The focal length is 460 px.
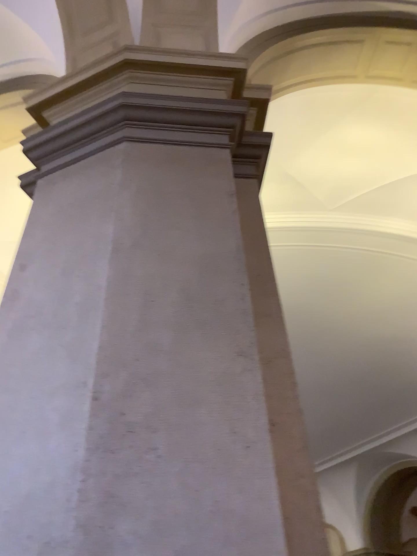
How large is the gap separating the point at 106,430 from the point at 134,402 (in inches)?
4.7

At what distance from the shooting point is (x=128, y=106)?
8.28 ft

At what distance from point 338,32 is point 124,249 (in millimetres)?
3480

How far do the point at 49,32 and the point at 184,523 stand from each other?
376 cm

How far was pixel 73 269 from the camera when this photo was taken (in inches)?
74.9

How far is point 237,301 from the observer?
174 centimetres

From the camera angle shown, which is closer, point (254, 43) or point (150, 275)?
point (150, 275)

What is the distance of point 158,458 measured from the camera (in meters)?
1.33

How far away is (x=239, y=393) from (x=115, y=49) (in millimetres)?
2731

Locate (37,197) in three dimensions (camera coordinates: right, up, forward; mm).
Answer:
(-918, 421, 2467)

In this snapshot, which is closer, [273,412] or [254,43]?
[273,412]

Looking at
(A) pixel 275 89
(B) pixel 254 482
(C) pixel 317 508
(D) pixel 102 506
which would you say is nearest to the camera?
(D) pixel 102 506

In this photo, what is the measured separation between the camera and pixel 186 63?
2.81m

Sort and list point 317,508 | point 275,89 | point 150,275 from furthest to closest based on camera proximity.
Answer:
point 275,89 > point 150,275 > point 317,508

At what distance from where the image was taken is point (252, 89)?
303 cm

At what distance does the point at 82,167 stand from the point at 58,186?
16cm

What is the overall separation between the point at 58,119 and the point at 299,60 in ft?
8.11

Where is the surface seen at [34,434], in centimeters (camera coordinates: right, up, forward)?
(-54, -49, 144)

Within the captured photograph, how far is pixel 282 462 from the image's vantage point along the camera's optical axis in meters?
1.53

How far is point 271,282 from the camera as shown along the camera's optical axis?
2.11m

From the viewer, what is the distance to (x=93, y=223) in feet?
6.76

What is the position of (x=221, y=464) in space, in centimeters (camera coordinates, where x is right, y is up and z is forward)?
(4, -54, 133)

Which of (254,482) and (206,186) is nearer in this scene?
(254,482)
